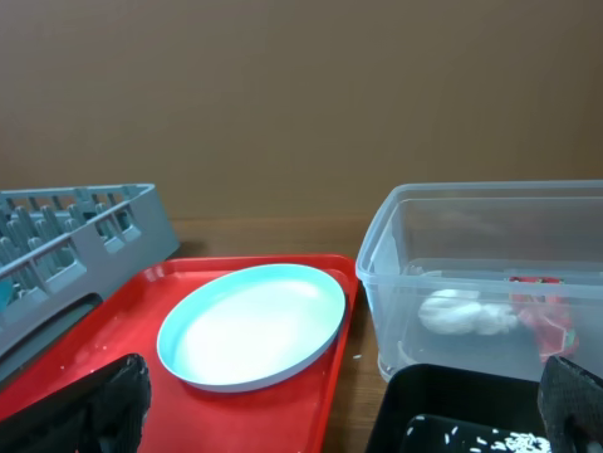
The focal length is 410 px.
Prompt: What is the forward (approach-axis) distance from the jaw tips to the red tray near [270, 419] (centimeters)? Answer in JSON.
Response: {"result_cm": 14.7}

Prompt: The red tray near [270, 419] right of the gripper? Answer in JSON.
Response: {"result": false}

